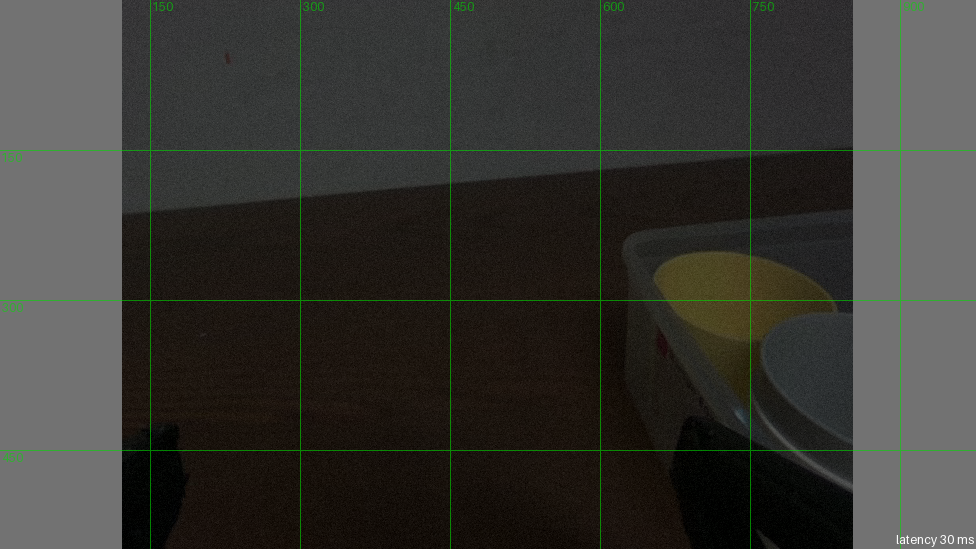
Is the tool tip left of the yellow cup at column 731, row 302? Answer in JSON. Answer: {"value": true}
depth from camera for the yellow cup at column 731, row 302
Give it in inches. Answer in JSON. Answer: {"value_in": 10.9}
